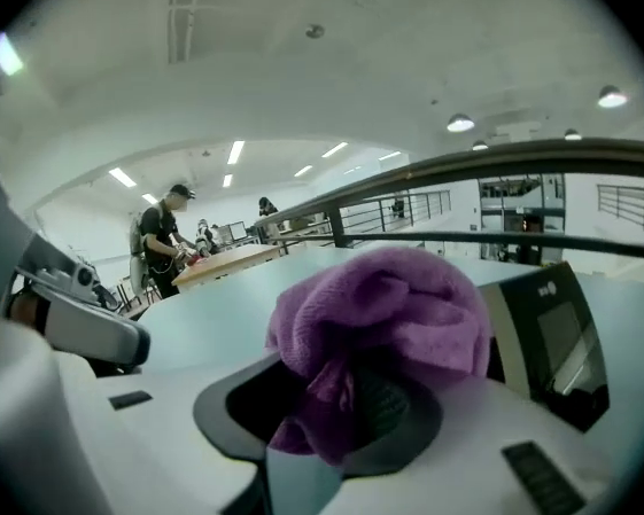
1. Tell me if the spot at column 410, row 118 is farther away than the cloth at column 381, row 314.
Yep.
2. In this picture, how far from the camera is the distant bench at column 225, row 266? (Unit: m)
1.11 m.
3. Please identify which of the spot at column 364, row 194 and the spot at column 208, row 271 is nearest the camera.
The spot at column 364, row 194.
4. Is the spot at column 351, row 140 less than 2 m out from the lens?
Nope.
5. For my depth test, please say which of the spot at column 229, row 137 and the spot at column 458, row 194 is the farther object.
The spot at column 458, row 194.
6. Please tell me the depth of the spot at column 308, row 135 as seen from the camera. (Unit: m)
2.33 m.
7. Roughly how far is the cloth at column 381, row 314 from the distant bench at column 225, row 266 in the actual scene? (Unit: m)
1.25 m.
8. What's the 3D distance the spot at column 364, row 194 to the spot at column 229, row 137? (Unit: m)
2.11 m.
